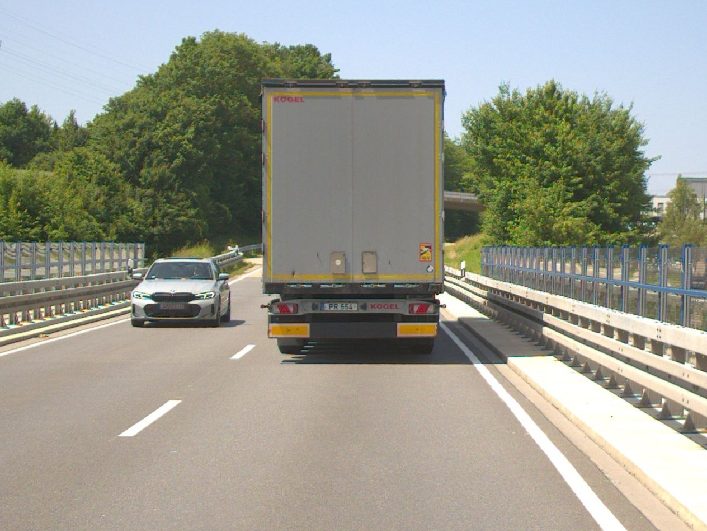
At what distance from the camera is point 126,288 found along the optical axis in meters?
50.5

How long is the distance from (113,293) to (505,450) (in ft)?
109

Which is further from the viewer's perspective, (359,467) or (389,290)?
(389,290)

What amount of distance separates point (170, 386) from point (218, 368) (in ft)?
11.6

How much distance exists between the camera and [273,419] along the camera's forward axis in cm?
1784

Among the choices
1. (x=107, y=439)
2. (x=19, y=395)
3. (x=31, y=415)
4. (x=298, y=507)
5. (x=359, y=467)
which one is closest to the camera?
(x=298, y=507)

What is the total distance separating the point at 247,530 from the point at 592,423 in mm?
7023

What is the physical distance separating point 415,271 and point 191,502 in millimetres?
14327

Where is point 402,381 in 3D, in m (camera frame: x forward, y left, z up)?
(23.03, -0.59, -1.39)

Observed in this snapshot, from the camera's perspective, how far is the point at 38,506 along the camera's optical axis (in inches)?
472

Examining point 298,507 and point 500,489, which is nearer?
point 298,507

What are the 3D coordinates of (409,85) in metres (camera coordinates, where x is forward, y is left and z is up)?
(26.29, -0.77, 2.44)

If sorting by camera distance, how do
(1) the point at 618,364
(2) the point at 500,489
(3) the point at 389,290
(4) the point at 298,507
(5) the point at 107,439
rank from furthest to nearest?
(3) the point at 389,290
(1) the point at 618,364
(5) the point at 107,439
(2) the point at 500,489
(4) the point at 298,507

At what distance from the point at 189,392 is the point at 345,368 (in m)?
5.14

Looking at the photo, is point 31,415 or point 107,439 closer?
point 107,439

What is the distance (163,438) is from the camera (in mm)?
16146

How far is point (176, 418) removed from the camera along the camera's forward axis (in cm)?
1795

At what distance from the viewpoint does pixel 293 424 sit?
17.5 m

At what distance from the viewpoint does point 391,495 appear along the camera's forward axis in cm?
1250

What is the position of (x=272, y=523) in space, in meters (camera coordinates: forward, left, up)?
(11.18, 0.47, -1.49)

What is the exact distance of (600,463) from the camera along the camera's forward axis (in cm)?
1442

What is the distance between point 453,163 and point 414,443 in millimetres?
10771

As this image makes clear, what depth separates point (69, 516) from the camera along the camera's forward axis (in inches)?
455
